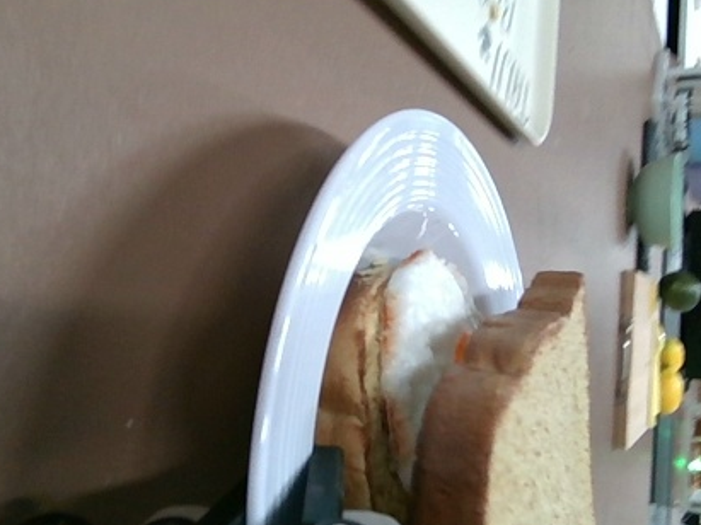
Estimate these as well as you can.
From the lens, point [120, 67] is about 15.4 cm away.
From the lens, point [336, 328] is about 18.7 cm away.
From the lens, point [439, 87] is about 32.2 cm away.
